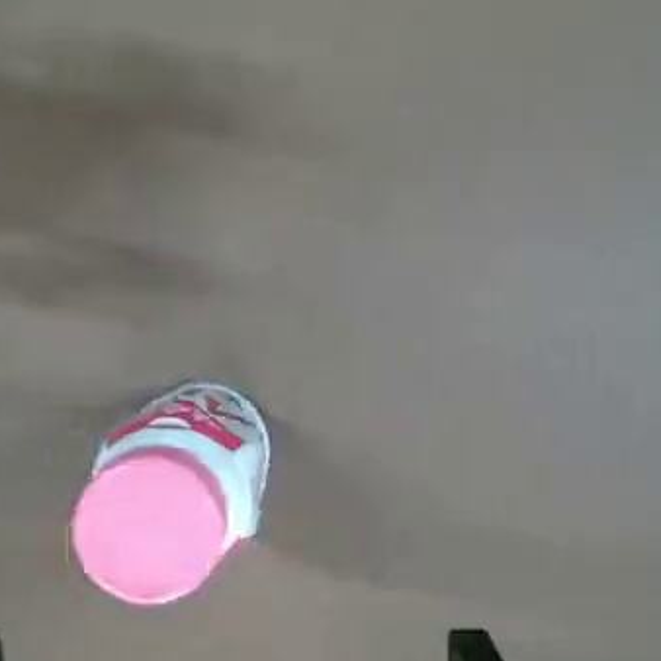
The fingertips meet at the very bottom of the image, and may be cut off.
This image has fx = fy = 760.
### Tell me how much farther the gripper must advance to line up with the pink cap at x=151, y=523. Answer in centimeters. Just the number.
3.4

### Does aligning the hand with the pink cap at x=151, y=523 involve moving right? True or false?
False

